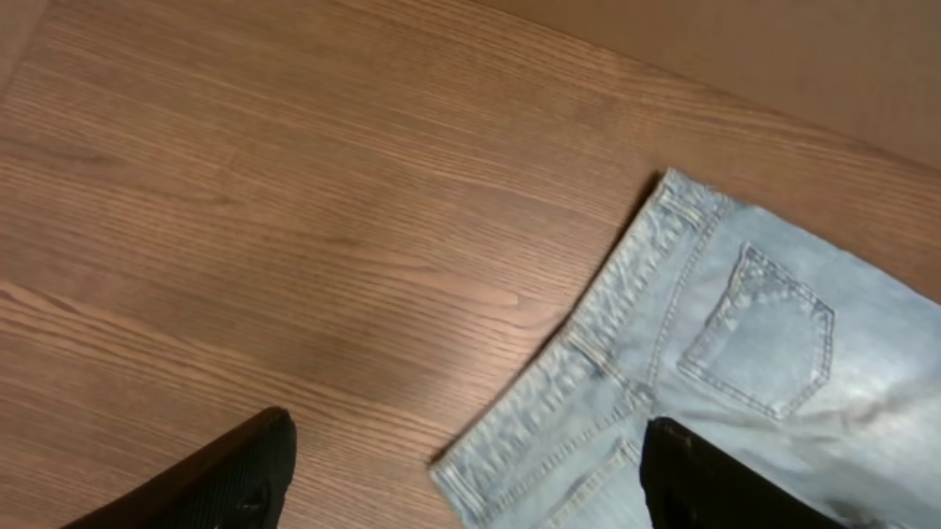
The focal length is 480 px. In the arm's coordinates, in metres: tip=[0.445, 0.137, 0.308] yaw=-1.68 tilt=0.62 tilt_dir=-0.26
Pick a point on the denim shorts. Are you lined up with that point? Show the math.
Denim shorts: at (740, 332)
Where the gripper would land if lowered straight down: (430, 361)
Offset right in the image ≈ 0.278 m
Offset up in the image ≈ 0.026 m
Image right, in the arm's axes = (cos(yaw), sin(yaw)) = (cos(-1.68), sin(-1.68)) = (-0.109, -0.994)
Image up, in the arm's axes = (-sin(yaw), cos(yaw)) = (0.994, -0.109)
Move = offset right × image right + offset up × image up = 0.278 × (-0.109, -0.994) + 0.026 × (0.994, -0.109) = (-0.004, -0.279) m
Goal = tip + move = (0.445, 0.137) + (-0.004, -0.279) = (0.441, -0.142) m
Length of the move = √((-0.004)² + (-0.279)²) = 0.279 m
Lined up (within 0.02 m)? 0.279 ≥ 0.02, so no
